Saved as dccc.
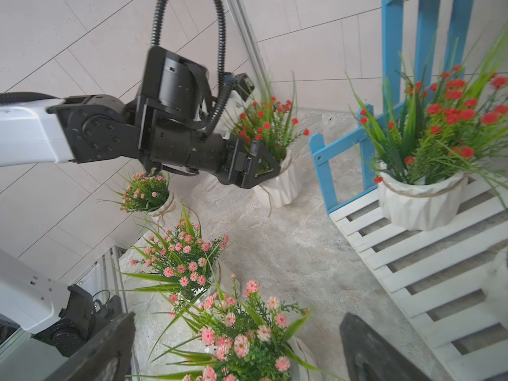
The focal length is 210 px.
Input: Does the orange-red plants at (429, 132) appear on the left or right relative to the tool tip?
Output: Right
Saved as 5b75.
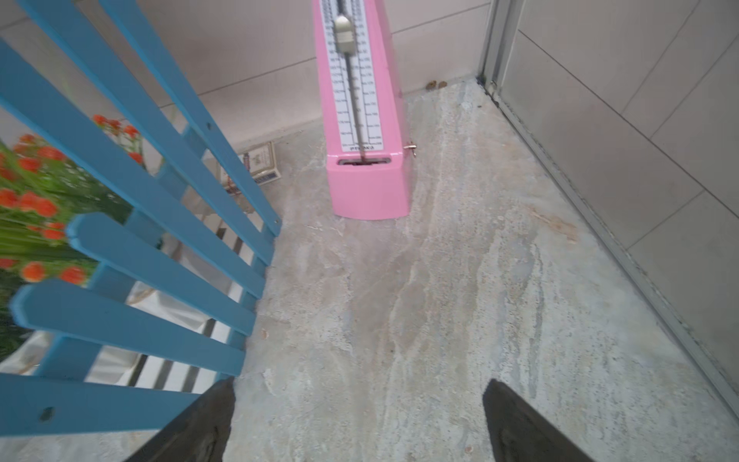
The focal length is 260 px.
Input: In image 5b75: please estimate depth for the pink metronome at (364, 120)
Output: 0.232 metres
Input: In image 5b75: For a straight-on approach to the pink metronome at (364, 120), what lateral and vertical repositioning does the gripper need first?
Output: 0.002 metres to the right; 0.075 metres up
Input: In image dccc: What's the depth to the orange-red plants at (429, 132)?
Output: 0.214 metres
